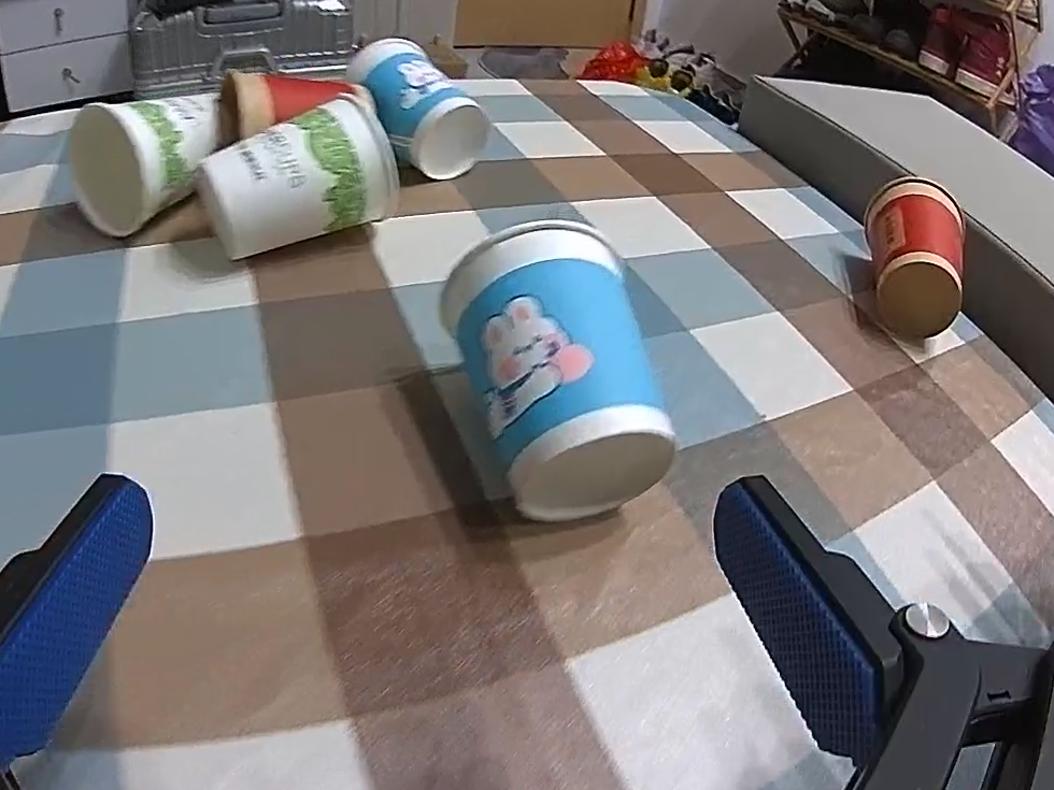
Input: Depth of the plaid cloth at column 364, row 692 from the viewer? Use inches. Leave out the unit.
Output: 6
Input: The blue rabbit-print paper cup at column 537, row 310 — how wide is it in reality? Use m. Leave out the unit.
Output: 0.06
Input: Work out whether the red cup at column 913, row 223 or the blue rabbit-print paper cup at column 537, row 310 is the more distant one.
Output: red cup
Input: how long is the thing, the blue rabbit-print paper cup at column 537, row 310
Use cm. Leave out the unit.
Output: 10
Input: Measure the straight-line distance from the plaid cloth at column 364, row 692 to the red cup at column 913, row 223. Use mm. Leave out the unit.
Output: 357
